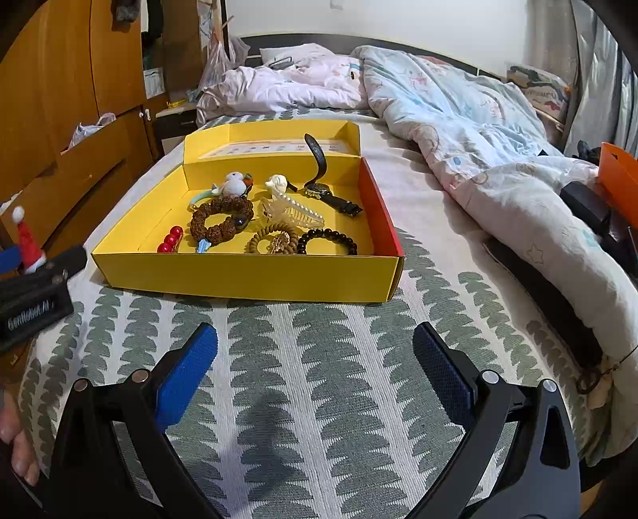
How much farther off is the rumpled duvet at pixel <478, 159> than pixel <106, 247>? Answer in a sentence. From the viewpoint, the rumpled duvet at pixel <478, 159> is farther than pixel <106, 247> by approximately 153 millimeters.
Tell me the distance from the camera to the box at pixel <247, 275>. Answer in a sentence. The box at pixel <247, 275> sits 201 millimeters from the camera.
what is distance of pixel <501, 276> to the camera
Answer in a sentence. The z-distance from the camera to pixel <501, 276> is 270 millimeters.
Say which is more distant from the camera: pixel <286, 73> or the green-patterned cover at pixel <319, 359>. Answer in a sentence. Between pixel <286, 73> and the green-patterned cover at pixel <319, 359>, the one lying at greater depth is pixel <286, 73>.
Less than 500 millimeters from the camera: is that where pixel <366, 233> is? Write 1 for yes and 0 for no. 1
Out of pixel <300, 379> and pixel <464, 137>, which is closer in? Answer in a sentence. Between pixel <300, 379> and pixel <464, 137>, the one closer to the camera is pixel <300, 379>.
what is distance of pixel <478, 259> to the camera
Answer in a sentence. Pixel <478, 259> has a depth from the camera of 292 millimeters.
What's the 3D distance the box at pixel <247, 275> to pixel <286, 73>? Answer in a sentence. Measured in 3D, the distance from the box at pixel <247, 275> to pixel <286, 73> is 1063 millimeters.
